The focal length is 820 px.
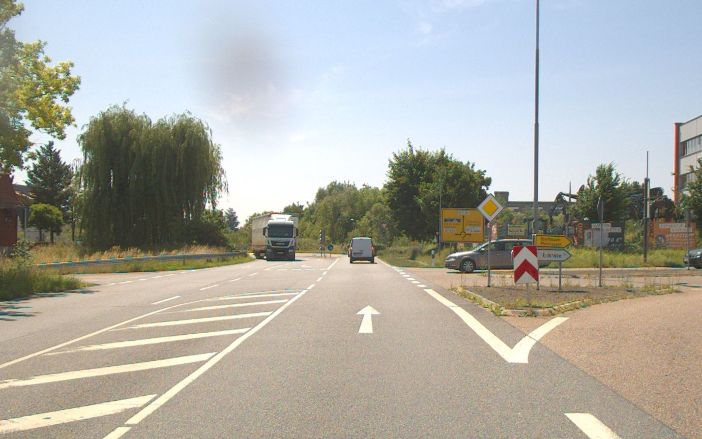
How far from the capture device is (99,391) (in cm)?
870

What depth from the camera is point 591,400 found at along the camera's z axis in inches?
313

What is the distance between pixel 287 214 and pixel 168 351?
62723 millimetres

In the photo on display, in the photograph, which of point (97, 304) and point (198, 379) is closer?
point (198, 379)

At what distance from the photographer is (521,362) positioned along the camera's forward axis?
1032cm

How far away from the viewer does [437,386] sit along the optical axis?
8.84 m

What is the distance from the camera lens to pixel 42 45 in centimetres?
2744

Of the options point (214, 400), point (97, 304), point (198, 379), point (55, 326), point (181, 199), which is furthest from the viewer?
point (181, 199)

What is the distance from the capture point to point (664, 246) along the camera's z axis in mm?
50925

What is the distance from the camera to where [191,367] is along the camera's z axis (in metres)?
10.3

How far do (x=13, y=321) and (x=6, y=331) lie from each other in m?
2.17

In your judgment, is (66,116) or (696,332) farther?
(66,116)

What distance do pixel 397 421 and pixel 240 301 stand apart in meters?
13.9

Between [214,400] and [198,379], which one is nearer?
[214,400]

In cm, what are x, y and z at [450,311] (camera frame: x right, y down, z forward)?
(212, 185, 1730)

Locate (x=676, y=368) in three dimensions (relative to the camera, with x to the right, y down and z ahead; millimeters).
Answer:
(3956, 1721, 9779)

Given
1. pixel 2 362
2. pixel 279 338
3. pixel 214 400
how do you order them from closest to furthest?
pixel 214 400
pixel 2 362
pixel 279 338

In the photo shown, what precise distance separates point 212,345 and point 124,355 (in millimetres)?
1474

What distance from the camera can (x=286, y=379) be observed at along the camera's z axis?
9.30 m

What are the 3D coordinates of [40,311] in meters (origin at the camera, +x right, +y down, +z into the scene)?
(-6.90, 1.96, 18.63)

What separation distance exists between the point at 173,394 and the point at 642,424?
15.0 feet

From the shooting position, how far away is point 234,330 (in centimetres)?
1424

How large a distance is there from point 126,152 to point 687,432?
251ft
